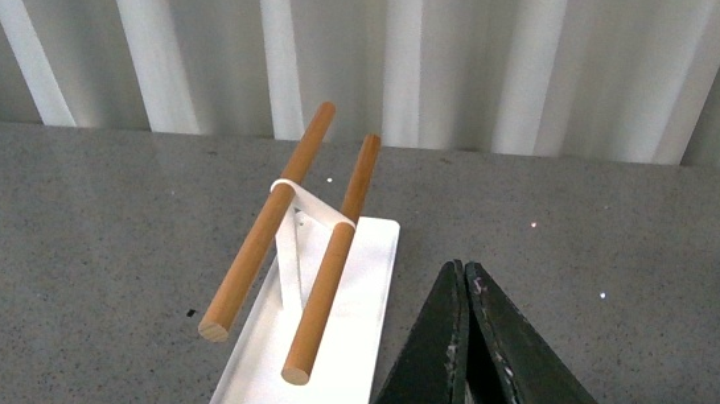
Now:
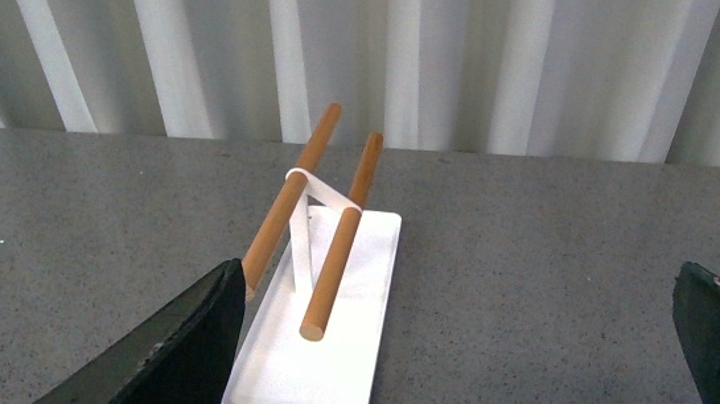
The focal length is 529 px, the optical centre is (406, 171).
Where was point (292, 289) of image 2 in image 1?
[280, 307]
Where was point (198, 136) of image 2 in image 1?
[184, 131]
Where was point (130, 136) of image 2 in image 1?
[111, 131]
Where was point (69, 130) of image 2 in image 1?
[46, 123]
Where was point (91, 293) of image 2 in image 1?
[60, 309]
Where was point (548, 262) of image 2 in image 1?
[558, 276]
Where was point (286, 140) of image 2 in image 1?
[277, 137]
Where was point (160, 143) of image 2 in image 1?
[143, 139]
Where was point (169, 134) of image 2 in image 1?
[153, 128]
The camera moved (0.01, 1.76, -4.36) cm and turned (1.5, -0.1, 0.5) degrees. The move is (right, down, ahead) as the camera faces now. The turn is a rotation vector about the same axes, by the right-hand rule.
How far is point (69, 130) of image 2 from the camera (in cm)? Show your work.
In image 1: (46, 123)
Lens distortion: small
With the camera's turn undone = (46, 123) rotated by (-1.5, 0.1, -0.5) degrees = (48, 140)
Parallax in x = 48 - 69 = -21 px
Pixels from centre = 48 - 406 = -358 px
Depth = (focal length * move right - pixels from centre * move ahead) / parallax = (529 * 0.01 - (-358) * (-4.36)) / (-21) = (5.29 - 1560.88) / (-21) = -1555.59 / (-21) = 74.1 cm
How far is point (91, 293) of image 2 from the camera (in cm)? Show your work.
In image 1: (60, 309)
Lens distortion: small
With the camera's turn undone = (60, 309) rotated by (-1.5, 0.1, -0.5) degrees = (60, 327)
Parallax in y = 327 - 293 = 34 px
Pixels from centre = 327 - 171 = 156 px
Depth = (focal length * move down - pixels from centre * move ahead) / parallax = (529 * 1.76 - 156 * (-4.36)) / 34 = (931.04 - (-680.16)) / 34 = 1611.2 / 34 = 47.4 cm
